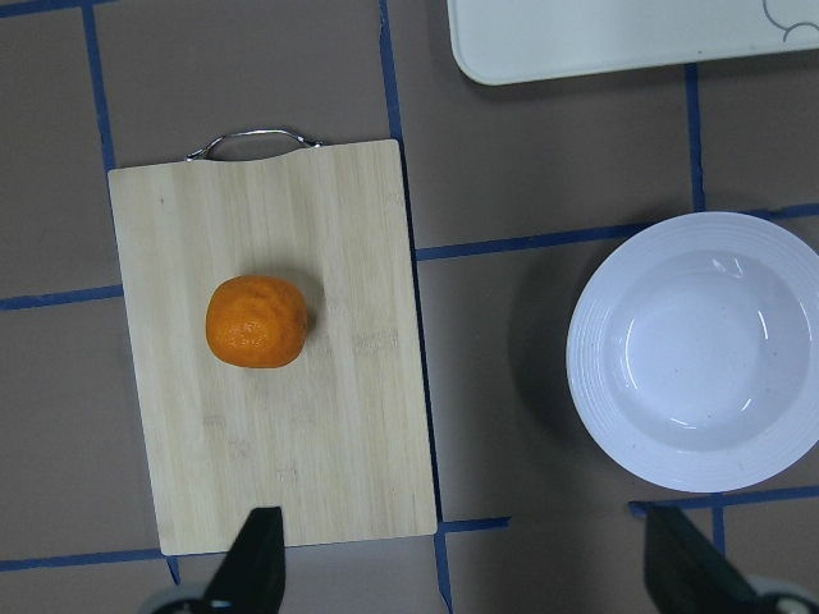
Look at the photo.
For the orange at [255, 322], the width is seven centimetres.
Measured from the camera, the white round plate at [603, 351] is forty-seven centimetres away.
